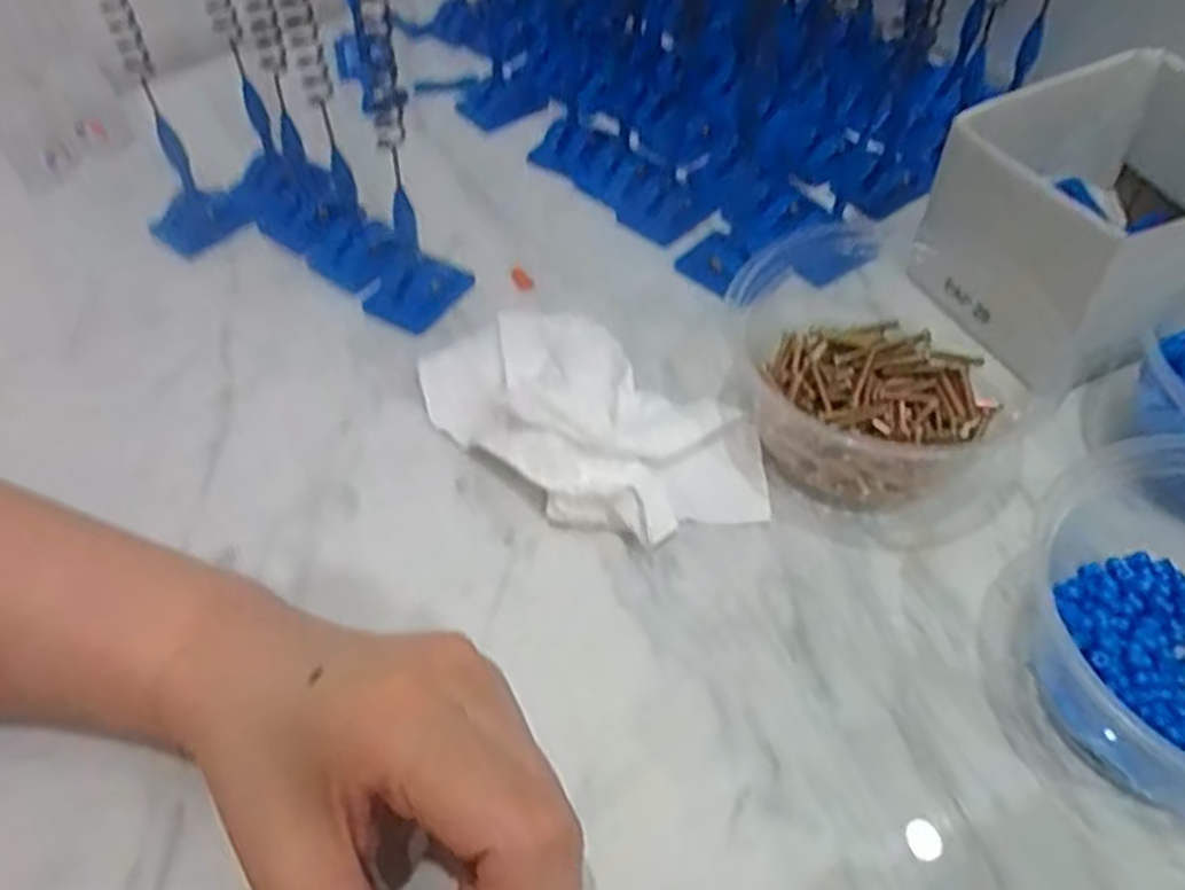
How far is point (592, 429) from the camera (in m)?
0.34
